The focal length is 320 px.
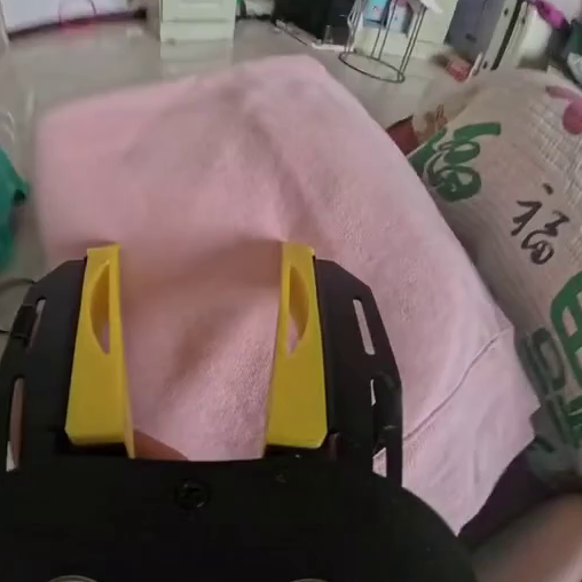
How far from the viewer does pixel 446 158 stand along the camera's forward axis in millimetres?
276

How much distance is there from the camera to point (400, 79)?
1.603 m

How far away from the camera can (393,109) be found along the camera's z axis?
4.410 ft

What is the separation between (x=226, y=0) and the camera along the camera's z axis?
3.710ft

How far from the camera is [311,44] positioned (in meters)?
1.506

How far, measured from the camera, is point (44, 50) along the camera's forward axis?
3.285ft

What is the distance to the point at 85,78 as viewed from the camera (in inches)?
37.11

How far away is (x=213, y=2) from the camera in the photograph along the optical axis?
3.664ft

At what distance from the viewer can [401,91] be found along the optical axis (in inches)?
59.42
